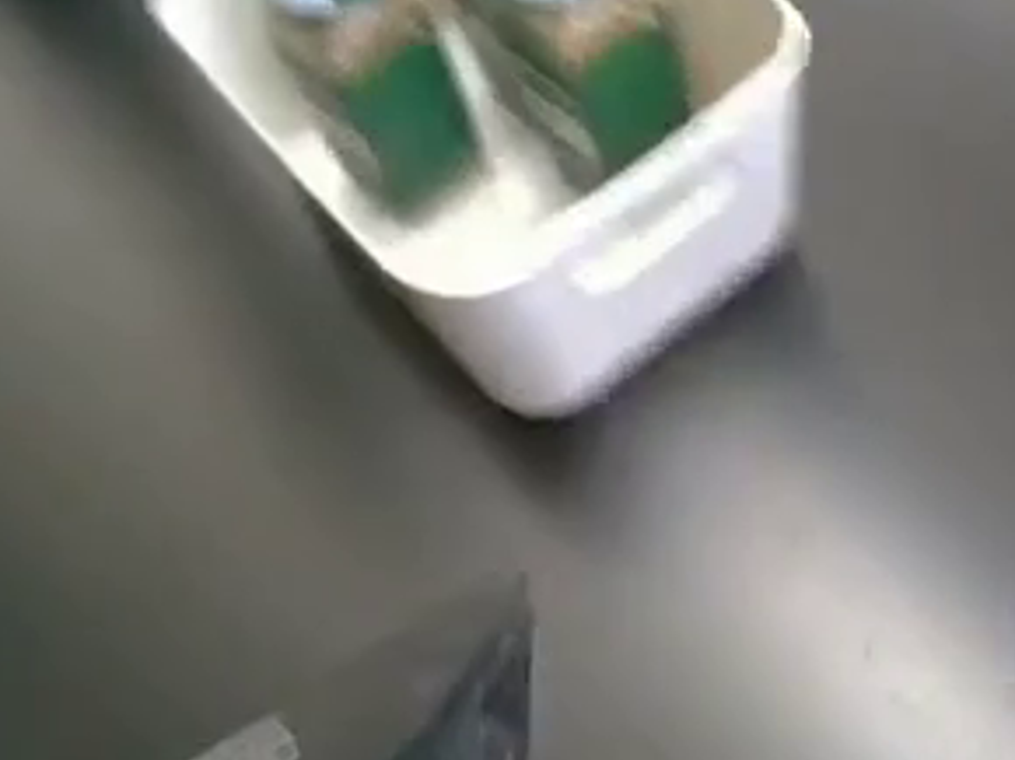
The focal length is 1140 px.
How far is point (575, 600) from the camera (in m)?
0.33
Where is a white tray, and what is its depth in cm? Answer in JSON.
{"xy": [551, 278], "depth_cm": 30.6}
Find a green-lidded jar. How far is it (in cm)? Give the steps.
Location: (351, 15)
Endpoints: (293, 72), (430, 10)
Size in pixels = sqrt((430 - 293)^2 + (72 - 10)^2) = 150 px
Physical size ≈ 4.8 cm
Distance = focal length * physical size / size in pixels = 1140 * 4.8 / 150 = 36.5 cm
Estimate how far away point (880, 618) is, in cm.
31.3
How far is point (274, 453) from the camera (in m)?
0.37
